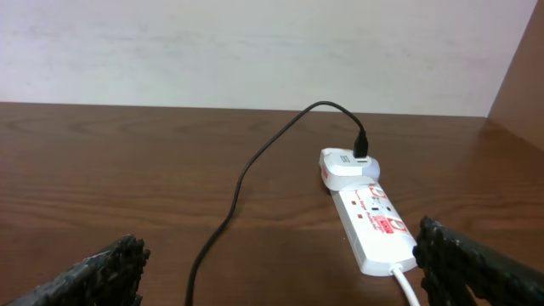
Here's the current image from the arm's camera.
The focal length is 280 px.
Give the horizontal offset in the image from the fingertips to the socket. 11.1 centimeters to the right
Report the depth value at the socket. 29.8 centimeters
